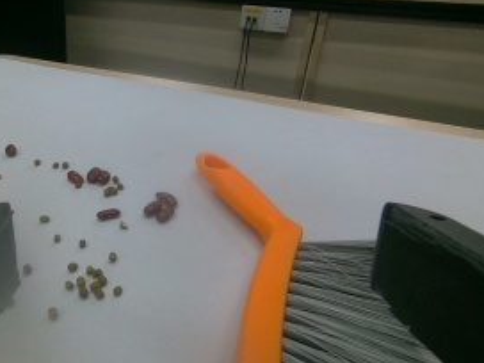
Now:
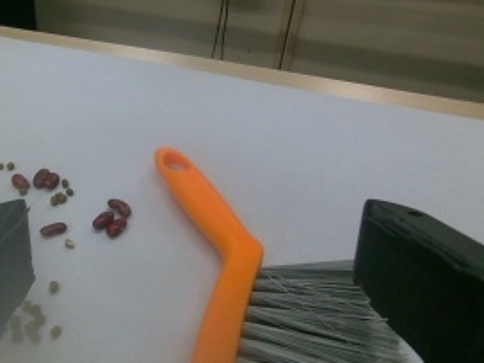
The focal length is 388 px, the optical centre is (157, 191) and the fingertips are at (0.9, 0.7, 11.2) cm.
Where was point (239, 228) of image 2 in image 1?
[278, 214]
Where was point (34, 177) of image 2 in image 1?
[88, 173]
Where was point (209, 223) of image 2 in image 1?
[250, 209]
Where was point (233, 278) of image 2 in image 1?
[278, 248]
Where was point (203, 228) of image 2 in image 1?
[245, 214]
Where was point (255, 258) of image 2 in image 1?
[295, 236]
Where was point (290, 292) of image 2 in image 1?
[331, 263]
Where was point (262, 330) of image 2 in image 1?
[306, 291]
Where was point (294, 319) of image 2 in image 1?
[337, 283]
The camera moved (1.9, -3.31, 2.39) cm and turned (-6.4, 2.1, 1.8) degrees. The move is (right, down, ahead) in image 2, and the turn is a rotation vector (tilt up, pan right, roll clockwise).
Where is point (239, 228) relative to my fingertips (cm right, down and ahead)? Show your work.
Match in image 1: (278, 214)
Lens distortion: small
Corrected for the turn = (278, 214) rotated by (6.4, -2.1, -1.8) degrees = (263, 167)
Parallax in y = 167 - 228 = -61 px
Pixels from centre = 167 - 191 = -24 px
Depth = (focal length * move down - pixels from centre * move ahead) / parallax = (388 * (-3.31) - (-24) * 2.39) / (-61) = (-1284.28 - (-57.36)) / (-61) = -1226.92 / (-61) = 20.1 cm
Right of the camera = (x - centre x) * depth / focal length = (239 - 157) * 20.1 / 388 = 4.2 cm
Down from the camera = (y - centre y) * depth / focal length = (228 - 191) * 20.1 / 388 = 1.9 cm
From the fingertips = (right, down, depth) - fingertips = (4.2, 1.9, 20.1) - (0.9, 0.7, 11.2) = (3.3, 1.2, 8.9) cm
Between the fingers? no
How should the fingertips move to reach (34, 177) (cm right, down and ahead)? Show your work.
Match in image 1: (88, 173)
Lens distortion: small
Corrected for the turn = (88, 173) rotated by (6.4, -2.1, -1.8) degrees = (71, 131)
Parallax in y = 131 - 177 = -46 px
Pixels from centre = 131 - 191 = -60 px
Depth = (focal length * move down - pixels from centre * move ahead) / parallax = (388 * (-3.31) - (-60) * 2.39) / (-46) = (-1284.28 - (-143.4)) / (-46) = -1140.88 / (-46) = 24.8 cm
Right of the camera = (x - centre x) * depth / focal length = (34 - 157) * 24.8 / 388 = -7.9 cm
Down from the camera = (y - centre y) * depth / focal length = (177 - 191) * 24.8 / 388 = -0.9 cm
From the fingertips = (right, down, depth) - fingertips = (-7.9, -0.9, 24.8) - (0.9, 0.7, 11.2) = (-8.8, -1.6, 13.6) cm
Between the fingers? no
